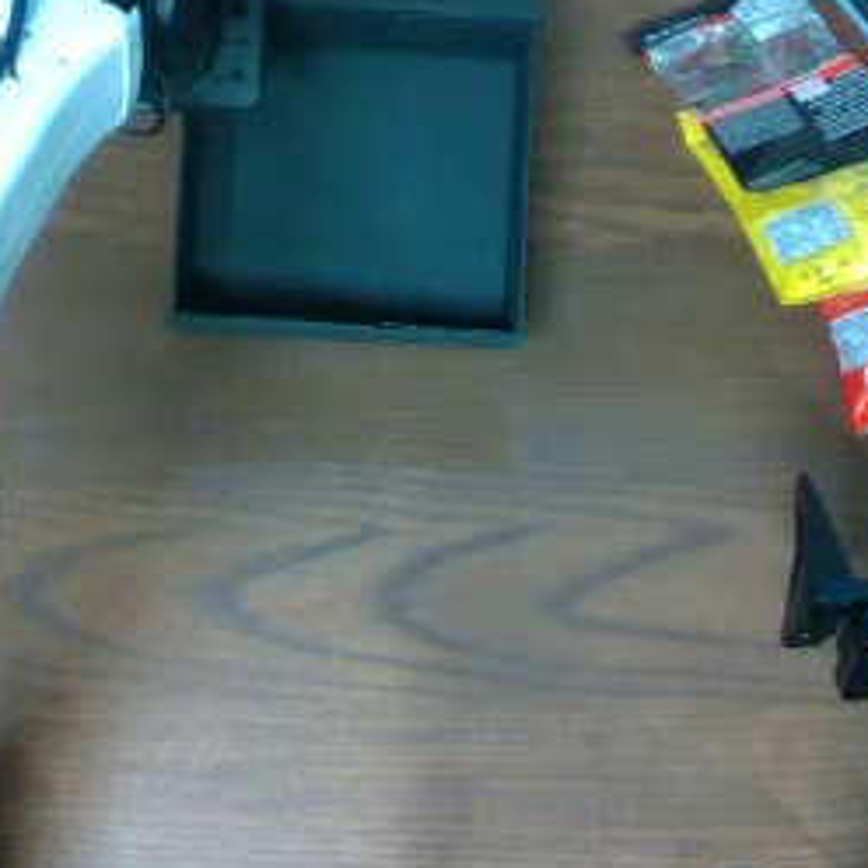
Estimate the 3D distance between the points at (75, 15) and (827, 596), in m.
0.403
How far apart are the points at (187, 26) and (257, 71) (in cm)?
14.1
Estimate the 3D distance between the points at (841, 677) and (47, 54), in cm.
44.7
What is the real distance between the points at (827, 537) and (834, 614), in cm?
3.5
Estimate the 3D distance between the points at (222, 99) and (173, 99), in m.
0.025
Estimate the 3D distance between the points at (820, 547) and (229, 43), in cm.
37.6
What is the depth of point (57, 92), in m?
0.575
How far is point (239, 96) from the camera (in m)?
0.808
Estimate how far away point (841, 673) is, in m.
0.729
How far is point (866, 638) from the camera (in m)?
0.691
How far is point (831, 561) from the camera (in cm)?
71.0
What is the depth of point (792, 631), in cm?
73.1
